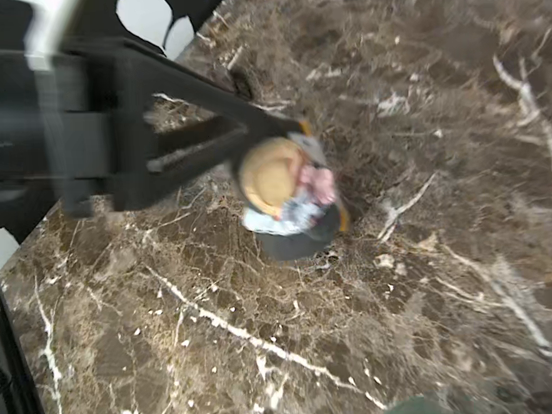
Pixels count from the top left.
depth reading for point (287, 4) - 0.600 meters
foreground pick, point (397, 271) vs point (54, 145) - point (54, 145)
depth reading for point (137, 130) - 0.184 meters
